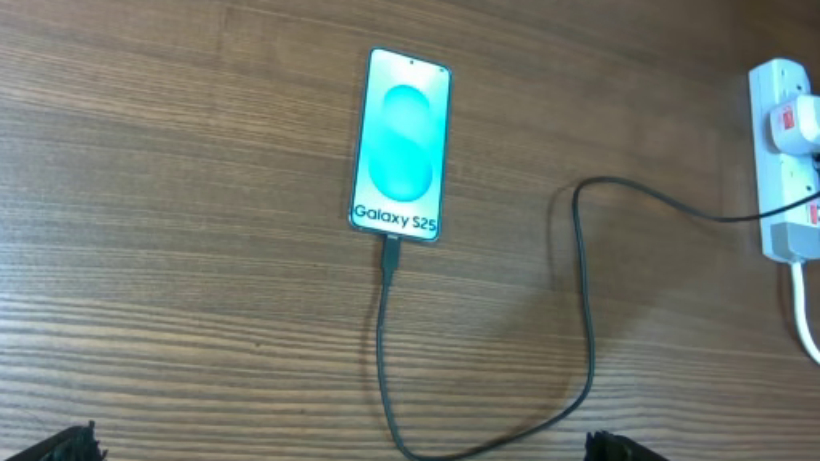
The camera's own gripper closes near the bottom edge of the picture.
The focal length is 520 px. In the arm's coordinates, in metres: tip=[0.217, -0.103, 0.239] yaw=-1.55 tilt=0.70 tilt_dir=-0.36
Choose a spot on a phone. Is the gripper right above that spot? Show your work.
Phone: at (407, 95)
Spot straight below the gripper: (232, 397)
Gap right in the image ≈ 0.119 m
Gap up in the image ≈ 0.228 m
Image right, in the arm's axes = (cos(yaw), sin(yaw)) = (cos(-1.55), sin(-1.55)) = (0.021, -1.000)
Image up, in the arm's axes = (-sin(yaw), cos(yaw)) = (1.000, 0.021)
Move = gap right · image right + gap up · image up = 0.119 · (0.021, -1.000) + 0.228 · (1.000, 0.021) = (0.230, -0.114) m
Target = tip + move = (0.217, -0.103) + (0.230, -0.114) = (0.447, -0.217) m
Distance to move = √(0.230² + (-0.114)²) = 0.257 m
Lined up (within 0.02 m)? 0.257 ≥ 0.02, so no
